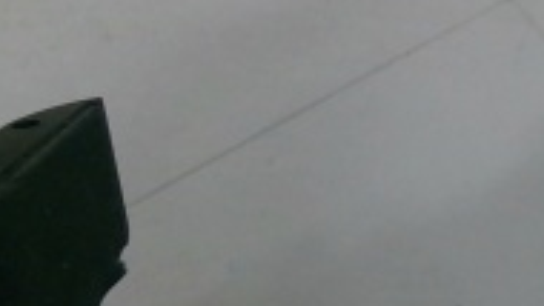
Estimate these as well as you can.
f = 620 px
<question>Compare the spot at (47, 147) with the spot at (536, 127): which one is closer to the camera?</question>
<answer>Looks like the spot at (47, 147).</answer>
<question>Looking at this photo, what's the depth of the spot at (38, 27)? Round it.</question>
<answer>It's about 16 cm away.</answer>
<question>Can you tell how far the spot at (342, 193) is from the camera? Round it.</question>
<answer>Maybe 14 cm.</answer>
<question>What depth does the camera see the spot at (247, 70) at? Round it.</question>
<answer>Its depth is about 15 cm.</answer>
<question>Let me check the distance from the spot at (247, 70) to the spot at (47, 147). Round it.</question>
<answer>Just about 8 cm.</answer>
